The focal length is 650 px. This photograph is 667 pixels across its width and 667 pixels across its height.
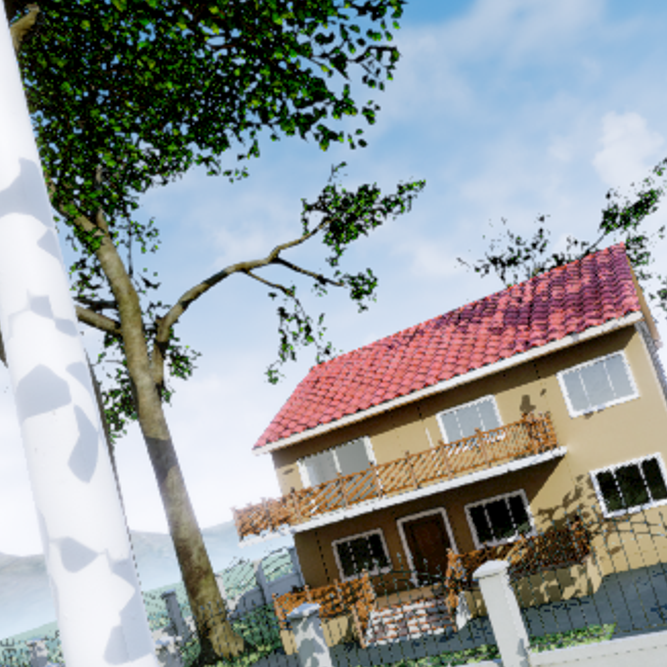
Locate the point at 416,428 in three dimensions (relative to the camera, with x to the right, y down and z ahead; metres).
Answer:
(2.76, 3.17, 20.79)

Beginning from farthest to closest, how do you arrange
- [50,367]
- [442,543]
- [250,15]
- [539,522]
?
[442,543] > [539,522] > [250,15] > [50,367]

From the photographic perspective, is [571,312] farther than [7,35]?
Yes

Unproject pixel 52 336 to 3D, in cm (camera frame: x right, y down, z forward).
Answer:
(-86, 2, 215)

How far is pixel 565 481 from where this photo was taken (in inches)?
718

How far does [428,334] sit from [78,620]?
75.3ft

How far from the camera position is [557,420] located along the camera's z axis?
60.8ft

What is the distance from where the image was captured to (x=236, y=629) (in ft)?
90.5

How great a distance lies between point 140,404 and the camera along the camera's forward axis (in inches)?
926

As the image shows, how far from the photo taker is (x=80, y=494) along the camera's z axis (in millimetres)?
2009

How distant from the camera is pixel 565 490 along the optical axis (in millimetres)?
18208

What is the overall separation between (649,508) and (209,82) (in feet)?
65.0

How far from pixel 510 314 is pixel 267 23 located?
1415 centimetres

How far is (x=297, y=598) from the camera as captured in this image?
2153cm

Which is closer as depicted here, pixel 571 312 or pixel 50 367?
pixel 50 367

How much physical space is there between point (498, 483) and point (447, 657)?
6.44 meters

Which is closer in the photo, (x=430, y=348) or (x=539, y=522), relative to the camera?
(x=539, y=522)

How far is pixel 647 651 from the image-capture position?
26.0 feet

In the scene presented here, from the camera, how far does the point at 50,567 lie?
198 cm

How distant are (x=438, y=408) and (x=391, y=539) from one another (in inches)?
181

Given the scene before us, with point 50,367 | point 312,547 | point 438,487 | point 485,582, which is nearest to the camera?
point 50,367

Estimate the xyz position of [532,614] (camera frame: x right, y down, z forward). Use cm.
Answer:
(507, 715, 1557)

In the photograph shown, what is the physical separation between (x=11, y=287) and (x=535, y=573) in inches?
670
